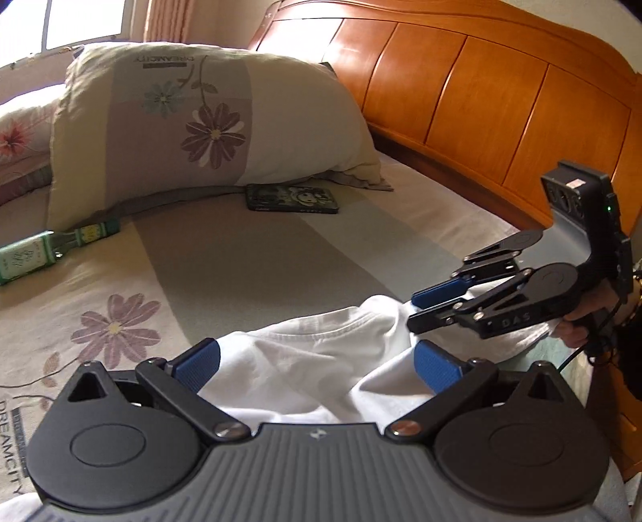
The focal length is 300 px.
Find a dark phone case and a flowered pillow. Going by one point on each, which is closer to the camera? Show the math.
Dark phone case: at (292, 198), depth: about 47.1 cm
Flowered pillow: at (209, 117), depth: about 40.1 cm
Depths: 40.1 < 47.1
Closer: flowered pillow
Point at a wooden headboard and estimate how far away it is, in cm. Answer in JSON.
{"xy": [482, 92], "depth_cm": 60.8}
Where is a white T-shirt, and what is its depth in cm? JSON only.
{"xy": [321, 361], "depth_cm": 20.4}
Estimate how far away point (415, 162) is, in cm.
83.3
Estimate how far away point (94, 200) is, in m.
0.35
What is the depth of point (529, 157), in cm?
57.4
